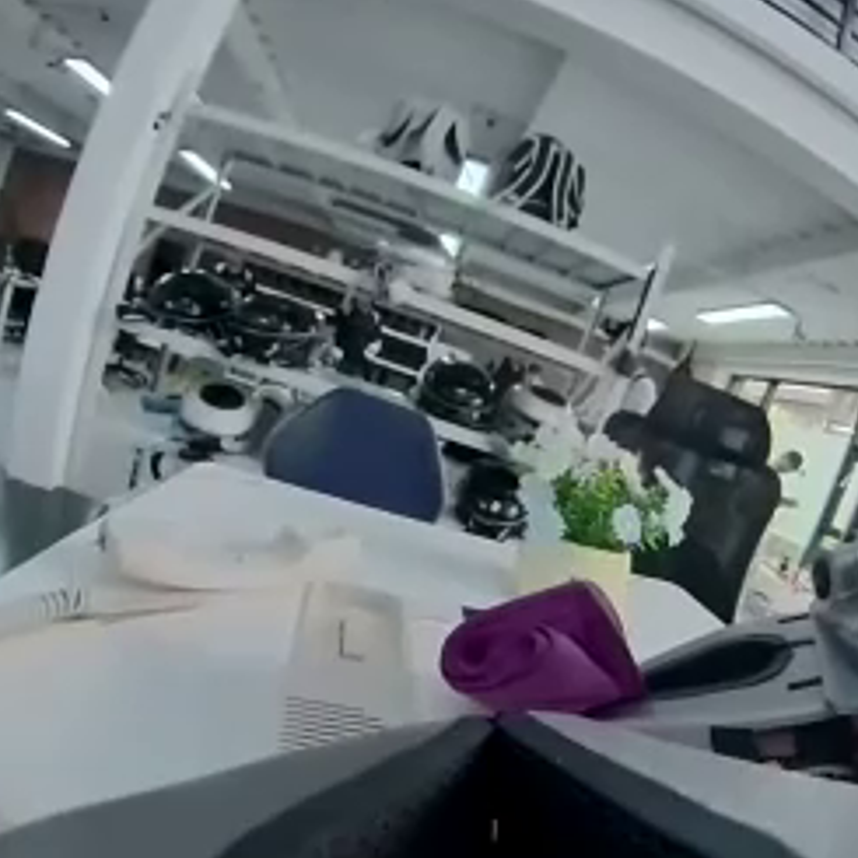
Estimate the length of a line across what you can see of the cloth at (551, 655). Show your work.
True span ≈ 7.6 cm
Endpoints: (453, 685), (621, 635)
Apparent span = √((621 - 453)² + (685 - 635)²) = 175 px
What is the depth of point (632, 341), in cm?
200.7
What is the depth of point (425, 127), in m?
1.809
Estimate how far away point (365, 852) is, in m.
0.070
